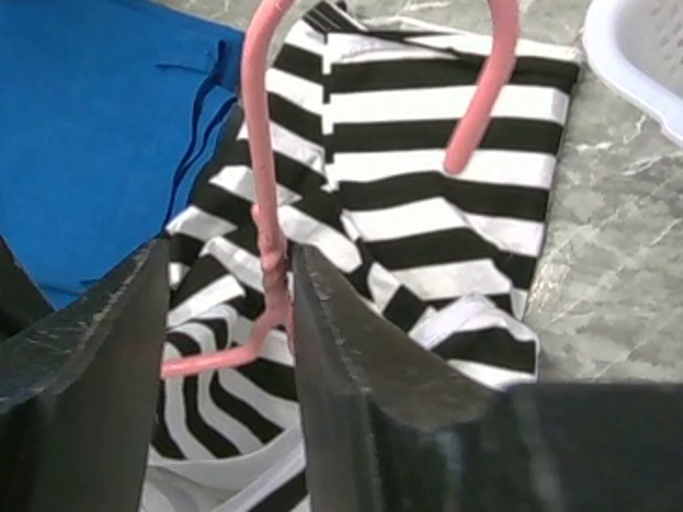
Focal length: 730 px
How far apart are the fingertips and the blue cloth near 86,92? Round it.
Approximately 17 inches
